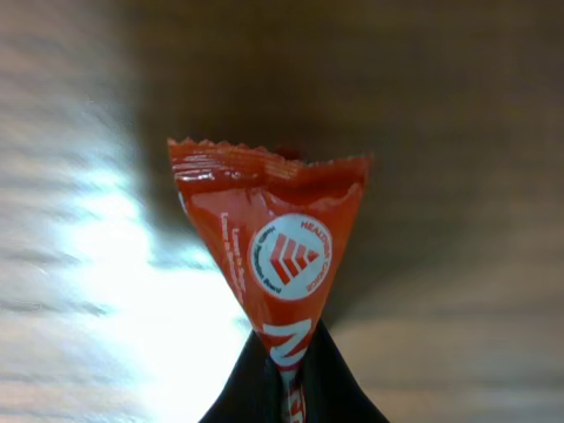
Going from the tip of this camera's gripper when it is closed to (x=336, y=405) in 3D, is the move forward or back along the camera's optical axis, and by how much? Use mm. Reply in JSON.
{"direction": "back", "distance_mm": 36}

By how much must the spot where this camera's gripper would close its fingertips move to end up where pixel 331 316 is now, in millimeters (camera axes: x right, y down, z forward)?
(13, -8, 1)

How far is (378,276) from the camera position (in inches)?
3.57

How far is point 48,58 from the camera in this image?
0.197ft

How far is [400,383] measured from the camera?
11.2cm

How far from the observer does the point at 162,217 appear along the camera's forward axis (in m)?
0.077

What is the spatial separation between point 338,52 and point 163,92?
0.101 feet

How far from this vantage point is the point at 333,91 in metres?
0.068

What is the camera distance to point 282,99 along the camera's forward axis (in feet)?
0.222

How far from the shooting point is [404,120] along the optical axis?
7.2 cm

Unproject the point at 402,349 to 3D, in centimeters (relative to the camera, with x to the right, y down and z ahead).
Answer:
(3.3, 3.8, 10.5)

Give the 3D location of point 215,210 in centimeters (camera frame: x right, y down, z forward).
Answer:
(-1.1, 0.0, 6.6)

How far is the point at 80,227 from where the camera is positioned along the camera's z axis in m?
0.076

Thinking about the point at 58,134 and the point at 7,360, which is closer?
the point at 58,134

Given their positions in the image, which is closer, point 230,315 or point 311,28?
point 311,28

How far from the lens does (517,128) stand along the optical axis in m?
0.076

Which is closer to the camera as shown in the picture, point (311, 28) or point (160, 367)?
point (311, 28)

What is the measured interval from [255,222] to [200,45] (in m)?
0.031

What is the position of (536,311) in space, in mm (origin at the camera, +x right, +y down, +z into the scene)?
(69, 27, 103)

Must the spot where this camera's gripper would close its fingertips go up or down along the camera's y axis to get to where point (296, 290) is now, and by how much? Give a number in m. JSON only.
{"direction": "up", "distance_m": 0.020}

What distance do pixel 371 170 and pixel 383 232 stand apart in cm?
1.6

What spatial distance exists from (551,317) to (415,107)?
0.255ft

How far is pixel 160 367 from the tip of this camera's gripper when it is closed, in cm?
3.2

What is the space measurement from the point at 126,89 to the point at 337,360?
61 mm

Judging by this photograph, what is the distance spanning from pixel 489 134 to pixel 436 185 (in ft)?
0.046
